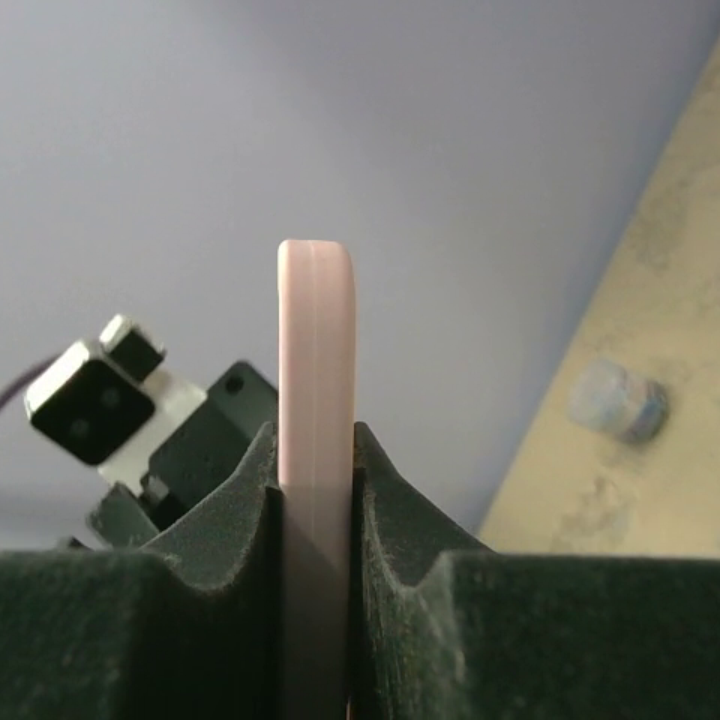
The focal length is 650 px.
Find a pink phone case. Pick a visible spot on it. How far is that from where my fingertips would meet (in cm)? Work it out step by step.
Where the fingertips would meet: at (317, 437), depth ≈ 15.0 cm
Pink phone case: at (314, 263), depth ≈ 10.8 cm
Forward = object depth − fingertip depth = 10.8 − 15.0 = -4.2 cm
Right of the fingertips ≈ 0.0 cm
Down from the fingertips ≈ -3.3 cm
Total distance = √(forward² + right² + down²) = √((-4.2)² + 0.0² + (-3.3)²) = 5.3 cm
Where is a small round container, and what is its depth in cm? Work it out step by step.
Pixel: (618, 405)
Edges: (575, 384), (661, 421)
Apparent size = √((661 − 575)² + (421 − 384)²) = 94 px
Real size ≈ 7.1 cm
Distance = focal length × real size ÷ apparent size = 650 × 7.1 ÷ 94 = 49.1 cm
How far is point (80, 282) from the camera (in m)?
0.734
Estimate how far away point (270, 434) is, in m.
0.132
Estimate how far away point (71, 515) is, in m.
0.771
